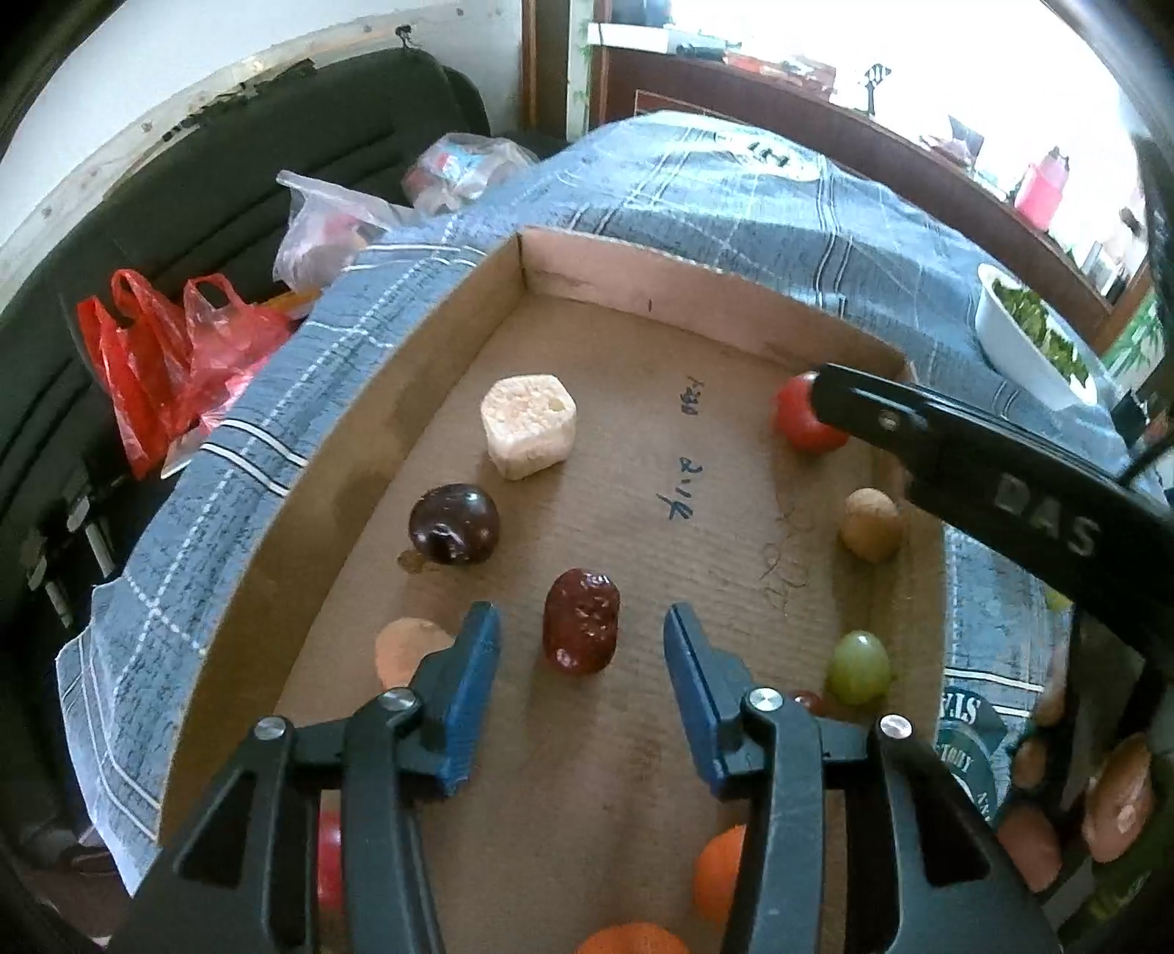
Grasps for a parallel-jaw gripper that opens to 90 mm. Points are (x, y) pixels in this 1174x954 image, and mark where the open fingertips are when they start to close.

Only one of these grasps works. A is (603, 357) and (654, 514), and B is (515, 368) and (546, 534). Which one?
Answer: B

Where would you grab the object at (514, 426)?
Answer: [[457, 445], [600, 432]]

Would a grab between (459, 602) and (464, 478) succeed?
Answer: Yes

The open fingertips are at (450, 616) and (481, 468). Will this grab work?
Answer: No

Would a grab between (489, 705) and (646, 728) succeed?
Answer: No

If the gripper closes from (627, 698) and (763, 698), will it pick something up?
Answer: No

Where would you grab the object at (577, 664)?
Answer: [[508, 617], [651, 636]]

